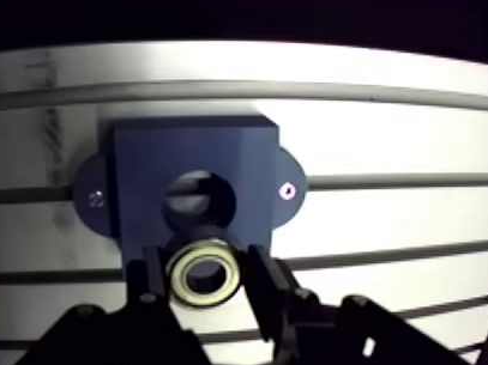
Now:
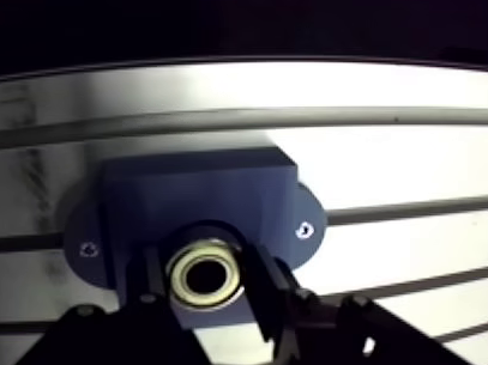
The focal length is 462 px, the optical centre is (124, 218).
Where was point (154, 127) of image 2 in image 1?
[157, 93]
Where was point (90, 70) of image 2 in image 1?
[102, 42]
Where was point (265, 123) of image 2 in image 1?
[253, 95]
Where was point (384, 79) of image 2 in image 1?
[360, 61]
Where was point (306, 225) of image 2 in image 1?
[289, 186]
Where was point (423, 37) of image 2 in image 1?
[396, 26]
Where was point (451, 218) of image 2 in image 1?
[425, 192]
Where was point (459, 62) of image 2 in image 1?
[430, 50]
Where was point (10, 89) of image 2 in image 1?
[35, 55]
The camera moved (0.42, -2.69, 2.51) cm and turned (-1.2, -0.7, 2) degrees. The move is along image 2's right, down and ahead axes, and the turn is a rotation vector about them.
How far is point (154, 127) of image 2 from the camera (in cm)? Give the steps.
Match in image 1: (157, 93)
Lens distortion: small
With the camera's turn undone = (157, 93) rotated by (1.2, 0.7, -2) degrees = (158, 81)
Disparity in y = 81 - 127 = -46 px
Pixels from centre = 81 - 218 = -137 px
Depth = (focal length * move down - pixels from centre * move ahead) / disparity = (462 * (-2.69) - (-137) * 2.51) / (-46) = (-1242.78 - (-343.87)) / (-46) = -898.91 / (-46) = 19.5 cm
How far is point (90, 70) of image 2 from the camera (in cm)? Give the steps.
Match in image 1: (102, 42)
Lens distortion: too large to triangulate
Estimated depth ≈ 17.6 cm
